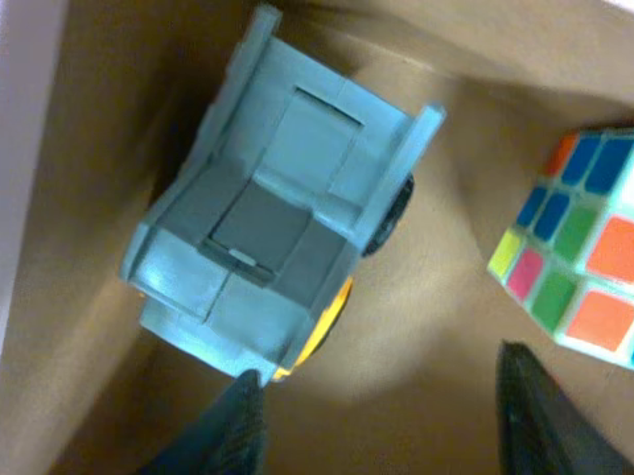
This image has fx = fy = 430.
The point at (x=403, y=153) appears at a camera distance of 9.5 cm.
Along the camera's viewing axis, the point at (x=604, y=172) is 11.0 cm out.
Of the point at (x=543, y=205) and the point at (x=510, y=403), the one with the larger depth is the point at (x=543, y=205).
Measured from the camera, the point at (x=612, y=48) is 7.6 cm away.
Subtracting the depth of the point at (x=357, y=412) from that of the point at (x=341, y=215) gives -8.2 cm.
